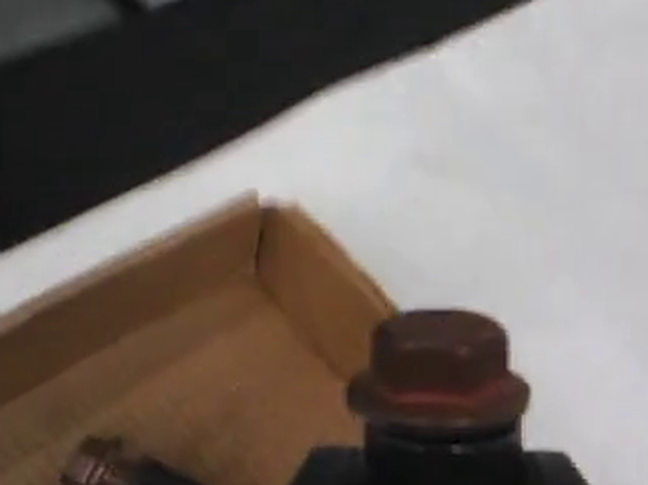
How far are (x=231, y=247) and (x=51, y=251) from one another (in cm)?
6.1

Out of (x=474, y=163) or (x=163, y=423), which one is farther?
(x=474, y=163)

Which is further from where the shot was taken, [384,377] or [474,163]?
[474,163]

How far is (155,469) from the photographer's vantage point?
0.292 metres

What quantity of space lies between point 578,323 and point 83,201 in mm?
188

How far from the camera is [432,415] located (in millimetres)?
102

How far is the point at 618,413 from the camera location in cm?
35.5

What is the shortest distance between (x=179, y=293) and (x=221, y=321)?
0.058 ft

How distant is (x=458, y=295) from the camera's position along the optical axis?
369mm

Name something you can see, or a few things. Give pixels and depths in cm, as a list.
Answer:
- sleeved bolt (438, 377): 10.5 cm

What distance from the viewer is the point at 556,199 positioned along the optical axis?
40.8 cm

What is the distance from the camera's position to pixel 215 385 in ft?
1.067

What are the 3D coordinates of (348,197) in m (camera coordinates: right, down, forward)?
(0.009, -0.017, 0.383)

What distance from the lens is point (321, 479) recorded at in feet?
0.346

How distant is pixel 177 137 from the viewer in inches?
15.11

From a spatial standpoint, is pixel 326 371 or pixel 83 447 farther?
pixel 326 371

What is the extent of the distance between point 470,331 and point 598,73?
0.381 m

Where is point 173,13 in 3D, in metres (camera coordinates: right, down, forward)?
(-0.062, -0.095, 0.421)
